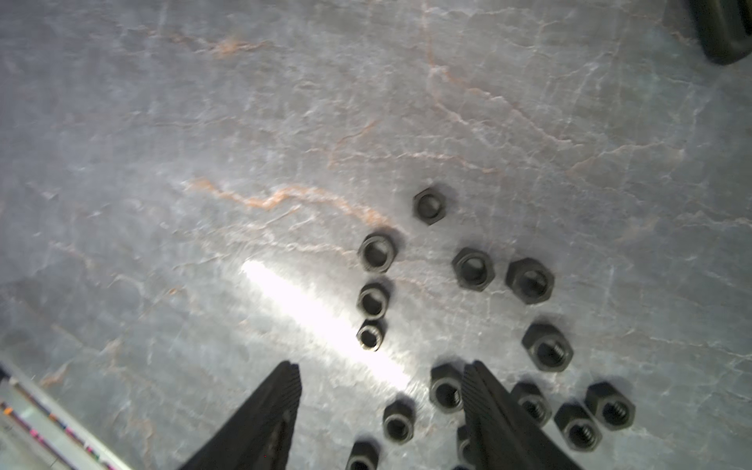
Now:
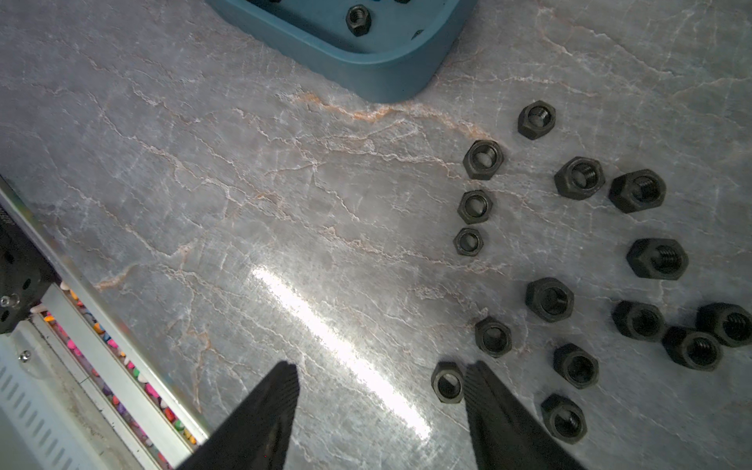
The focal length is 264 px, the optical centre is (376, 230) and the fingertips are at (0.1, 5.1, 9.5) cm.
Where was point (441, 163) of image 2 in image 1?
[341, 252]
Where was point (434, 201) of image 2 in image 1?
[338, 291]
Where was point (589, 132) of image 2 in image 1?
[486, 213]
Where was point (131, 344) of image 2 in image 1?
[86, 432]
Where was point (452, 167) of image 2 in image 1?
[352, 255]
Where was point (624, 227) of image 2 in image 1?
[520, 312]
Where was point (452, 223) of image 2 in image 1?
[355, 313]
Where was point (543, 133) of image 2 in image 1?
[438, 219]
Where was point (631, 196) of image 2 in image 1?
[520, 290]
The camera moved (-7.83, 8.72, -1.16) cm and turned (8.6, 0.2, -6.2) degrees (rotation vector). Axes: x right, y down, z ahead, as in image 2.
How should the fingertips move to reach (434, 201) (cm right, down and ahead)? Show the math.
In image 1: (338, 291)
Lens distortion: small
Corrected for the turn = (338, 291) rotated by (-8.6, -0.2, 6.2) degrees = (326, 330)
Parallax in y = 330 - 201 = 129 px
Pixels from centre = 330 - 230 = 100 px
Depth = (focal length * move down - pixels from centre * move ahead) / parallax = (264 * 8.72 - 100 * (-1.16)) / 129 = (2302.08 - (-116)) / 129 = 2418.08 / 129 = 18.7 cm
Right of the camera: about 4.2 cm
Down from the camera: about -1.9 cm
From the fingertips = (right, down, depth) - fingertips = (4.2, -1.9, 18.7) - (0.1, 5.1, 9.5) = (4.1, -7.0, 9.2) cm
Would the fingertips close on that exact spot? no
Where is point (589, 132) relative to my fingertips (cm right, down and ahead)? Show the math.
In image 1: (486, 213)
Lens distortion: small
Corrected for the turn = (486, 213) rotated by (-8.6, -0.2, 6.2) degrees = (485, 265)
Parallax in y = 265 - 132 = 133 px
Pixels from centre = 265 - 230 = 35 px
Depth = (focal length * move down - pixels from centre * move ahead) / parallax = (264 * 8.72 - 35 * (-1.16)) / 133 = (2302.08 - (-40.6)) / 133 = 2342.68 / 133 = 17.6 cm
Right of the camera: about 14.3 cm
Down from the camera: about -6.1 cm
From the fingertips = (right, down, depth) - fingertips = (14.3, -6.1, 17.6) - (0.1, 5.1, 9.5) = (14.2, -11.2, 8.1) cm
Would the fingertips close on that exact spot? no
